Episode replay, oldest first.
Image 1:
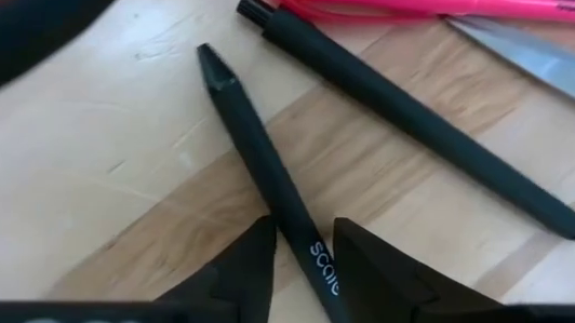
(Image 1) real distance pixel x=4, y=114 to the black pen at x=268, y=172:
0.069 m
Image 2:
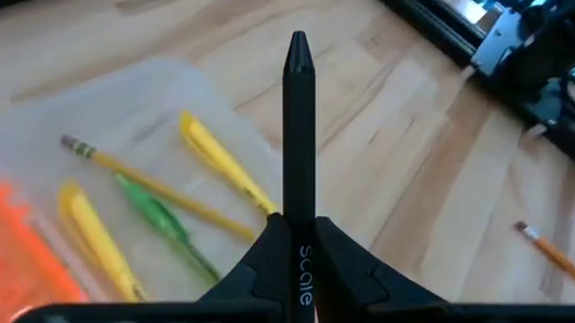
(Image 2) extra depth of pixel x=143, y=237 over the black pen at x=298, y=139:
0.108 m
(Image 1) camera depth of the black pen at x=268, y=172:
0.094 m
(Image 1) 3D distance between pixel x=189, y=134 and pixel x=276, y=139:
0.023 m
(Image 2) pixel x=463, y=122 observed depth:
0.396 m
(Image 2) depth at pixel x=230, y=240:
0.225 m
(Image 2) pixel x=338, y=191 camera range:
0.283 m
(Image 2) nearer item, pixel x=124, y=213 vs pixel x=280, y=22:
pixel x=124, y=213
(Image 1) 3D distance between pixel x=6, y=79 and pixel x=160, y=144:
0.041 m
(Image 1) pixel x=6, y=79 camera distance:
0.085 m
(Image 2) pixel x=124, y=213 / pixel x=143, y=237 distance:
0.020 m
